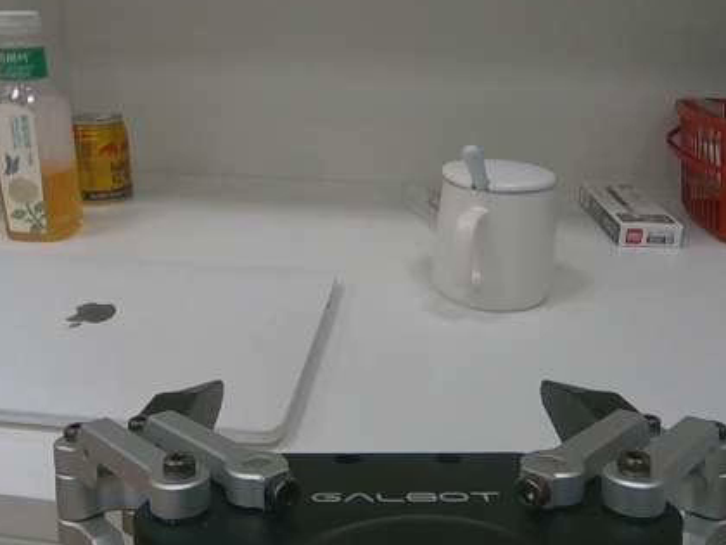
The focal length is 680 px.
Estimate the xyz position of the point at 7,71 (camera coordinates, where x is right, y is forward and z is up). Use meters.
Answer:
(-0.305, 0.568, 0.172)

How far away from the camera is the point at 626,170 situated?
78.5 cm

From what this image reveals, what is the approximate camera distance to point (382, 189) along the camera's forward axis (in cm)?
79.2

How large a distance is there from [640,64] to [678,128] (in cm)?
8.4

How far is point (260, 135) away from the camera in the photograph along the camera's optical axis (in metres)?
0.819

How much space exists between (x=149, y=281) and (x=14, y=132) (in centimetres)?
20.0

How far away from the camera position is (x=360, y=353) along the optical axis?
443 mm

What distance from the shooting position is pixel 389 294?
526 millimetres

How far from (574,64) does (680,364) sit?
0.422 metres

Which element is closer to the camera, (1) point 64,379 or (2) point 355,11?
(1) point 64,379

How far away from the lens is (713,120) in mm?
614

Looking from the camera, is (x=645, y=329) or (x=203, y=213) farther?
(x=203, y=213)

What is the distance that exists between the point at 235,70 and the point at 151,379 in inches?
19.83

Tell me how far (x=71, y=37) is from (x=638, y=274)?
687 mm

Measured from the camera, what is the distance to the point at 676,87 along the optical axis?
74.3 centimetres

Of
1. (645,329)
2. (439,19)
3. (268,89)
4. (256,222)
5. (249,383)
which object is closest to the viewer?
(249,383)

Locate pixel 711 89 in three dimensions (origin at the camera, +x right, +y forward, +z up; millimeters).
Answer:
(382, 741, 201)

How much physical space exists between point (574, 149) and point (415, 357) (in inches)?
17.62

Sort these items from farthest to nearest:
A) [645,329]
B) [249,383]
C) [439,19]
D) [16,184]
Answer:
[439,19] → [16,184] → [645,329] → [249,383]

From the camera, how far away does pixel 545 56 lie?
74.6 cm

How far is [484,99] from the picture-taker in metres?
0.772

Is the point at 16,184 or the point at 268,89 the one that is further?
the point at 268,89

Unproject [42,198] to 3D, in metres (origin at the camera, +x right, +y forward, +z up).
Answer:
(-0.287, 0.599, 0.067)
